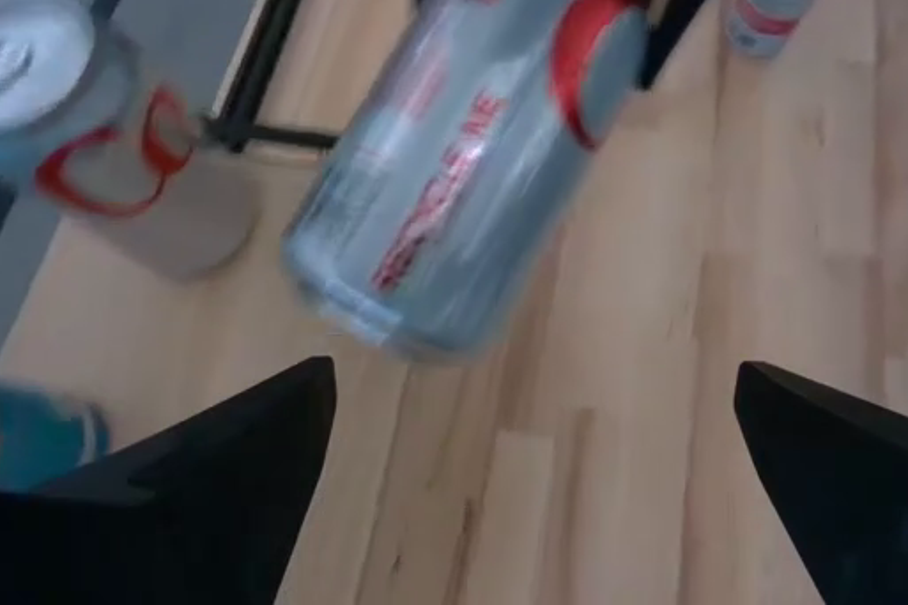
Q: To get the small blue can at (13, 436) farther from the gripper, should someone slide it right or left in the camera image?
A: Left
Q: If the photo is rotated 90 degrees clockwise, which ends up farther right: the small blue can at (13, 436) or the paler can at (57, 112)?
A: The paler can
Q: Sorting by position in the frame with the lowest in the image listed first, which of the small blue can at (13, 436) or the paler can at (57, 112) comes first?
A: The small blue can
